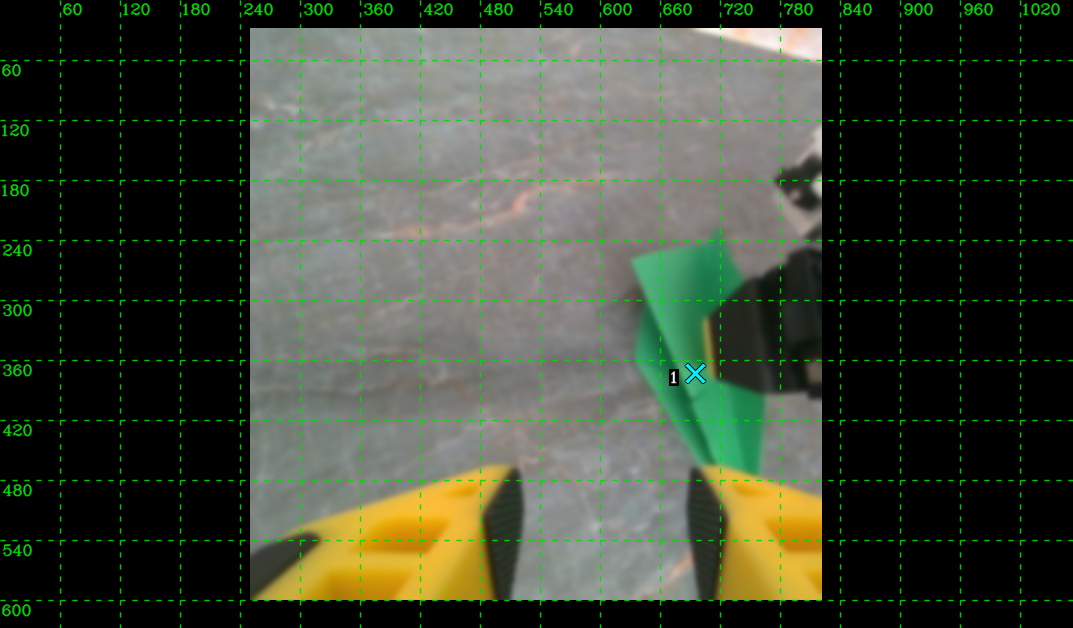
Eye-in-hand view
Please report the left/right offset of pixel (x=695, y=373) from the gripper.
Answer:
right: 5.8 centimeters
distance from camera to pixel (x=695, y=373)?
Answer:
about 30.3 centimeters
